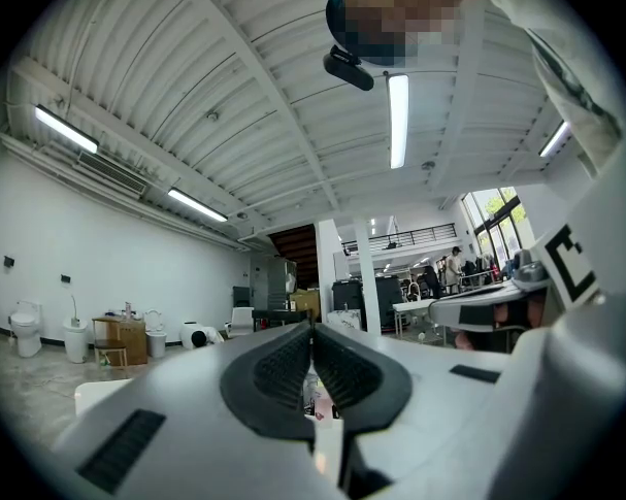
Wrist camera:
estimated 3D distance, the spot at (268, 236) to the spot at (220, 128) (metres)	2.97
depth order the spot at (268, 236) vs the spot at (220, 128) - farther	spot at (268, 236)
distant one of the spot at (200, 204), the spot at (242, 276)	spot at (242, 276)
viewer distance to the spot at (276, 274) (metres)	3.60
